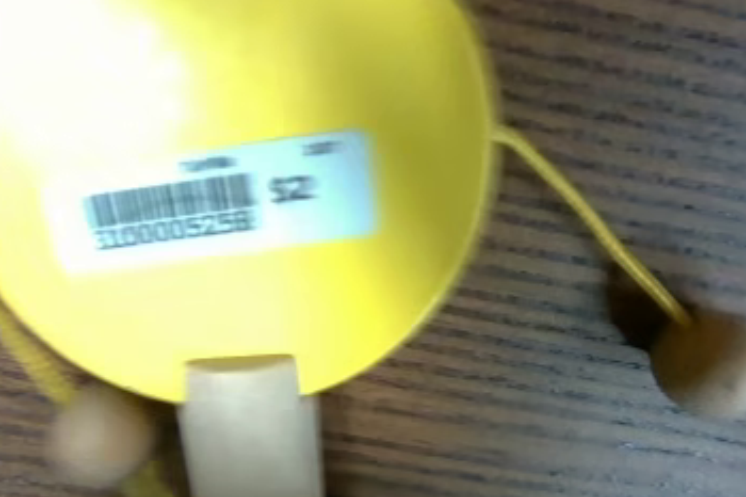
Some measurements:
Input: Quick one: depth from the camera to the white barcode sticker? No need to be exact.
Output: The depth is 7 cm.
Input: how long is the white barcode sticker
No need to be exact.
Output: close to 3 cm
